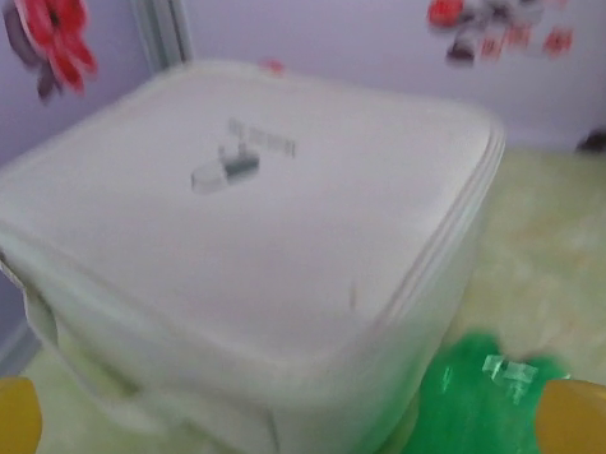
does the point at x=402, y=412 sit further than 5.9 inches away from the lens -> Yes
does the point at x=291, y=107 sit further than 20 inches away from the lens -> No
does the point at x=277, y=163 sit further than 6 inches away from the lens -> Yes
